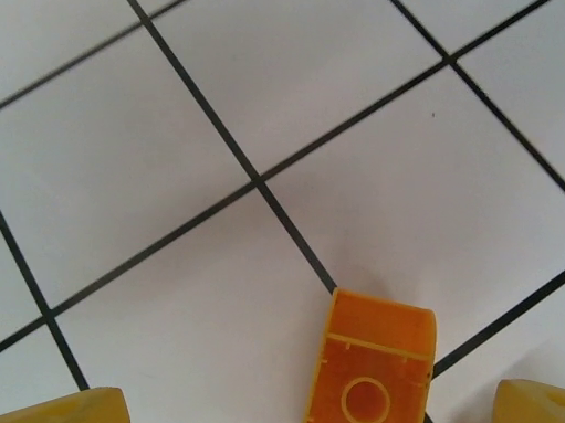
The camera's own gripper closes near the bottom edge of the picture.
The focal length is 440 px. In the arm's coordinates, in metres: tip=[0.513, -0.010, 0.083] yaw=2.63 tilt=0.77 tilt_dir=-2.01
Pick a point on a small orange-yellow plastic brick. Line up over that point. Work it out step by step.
Small orange-yellow plastic brick: pixel (365, 402)
Where the gripper would land: (314, 402)
Gap right in the image ~ 0.014 m
Gap up in the image ~ 0.000 m
Image right, in the arm's axes = (cos(yaw), sin(yaw)) = (cos(2.63), sin(2.63)) = (-0.872, 0.490)
Image up, in the arm's axes = (-sin(yaw), cos(yaw)) = (-0.490, -0.872)
Move = gap right * image right + gap up * image up = 0.014 * (-0.872, 0.490) + 0.000 * (-0.490, -0.872) = (-0.012, 0.007) m
Target = tip + move = (0.513, -0.010) + (-0.012, 0.007) = (0.501, -0.003) m
Distance to move = sqrt((-0.012)**2 + 0.007**2) = 0.014 m
Lined up before the move (within 0.02 m)? 0.014 < 0.02, so yes
